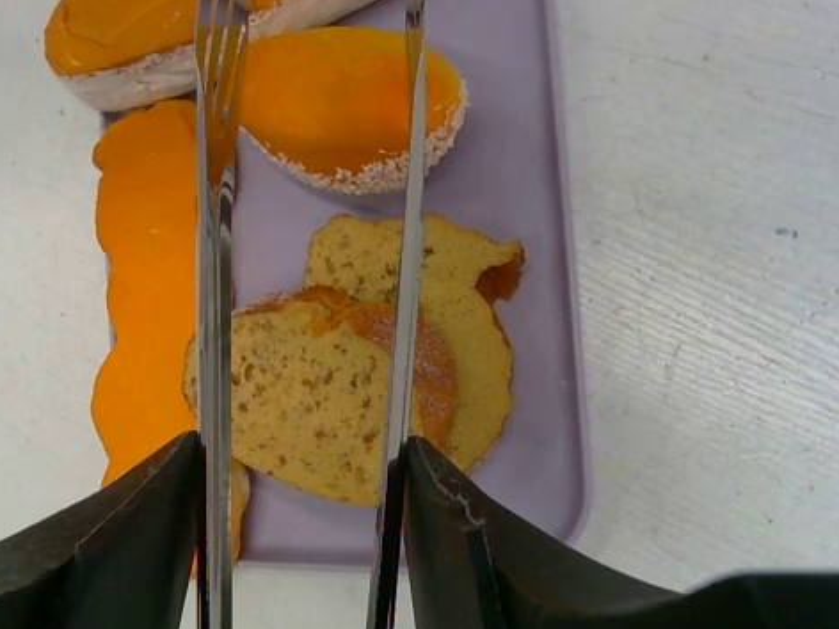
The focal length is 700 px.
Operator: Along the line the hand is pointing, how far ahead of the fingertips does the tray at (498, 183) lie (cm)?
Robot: around 15.8 cm
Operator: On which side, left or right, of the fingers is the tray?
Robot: right
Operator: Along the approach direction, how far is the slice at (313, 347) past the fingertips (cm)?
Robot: around 9.3 cm
